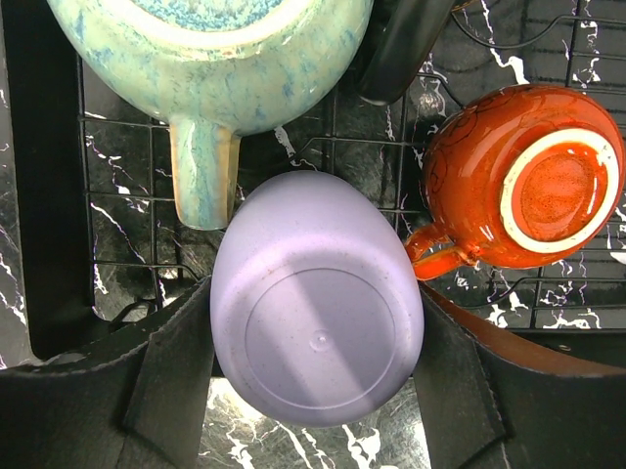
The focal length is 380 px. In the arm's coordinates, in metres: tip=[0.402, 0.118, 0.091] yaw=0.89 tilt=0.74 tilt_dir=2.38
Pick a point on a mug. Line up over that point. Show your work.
Mug: at (524, 166)
Going straight down, the gripper lands at: (312, 288)
Offset right in the image ≈ 0.081 m
Offset up in the image ≈ 0.046 m
Image right, in the arm's axes = (cos(yaw), sin(yaw)) = (cos(0.89), sin(0.89)) = (0.629, 0.777)
Image up, in the arm's axes = (-sin(yaw), cos(yaw)) = (-0.777, 0.629)
Move = offset right · image right + offset up · image up = 0.081 · (0.629, 0.777) + 0.046 · (-0.777, 0.629) = (0.015, 0.092) m
New position = tip + move = (0.402, 0.118) + (0.015, 0.092) = (0.417, 0.210) m
Length of the move = √(0.015² + 0.092²) = 0.093 m
Already lined up (within 0.02 m)? 0.093 ≥ 0.02, so no
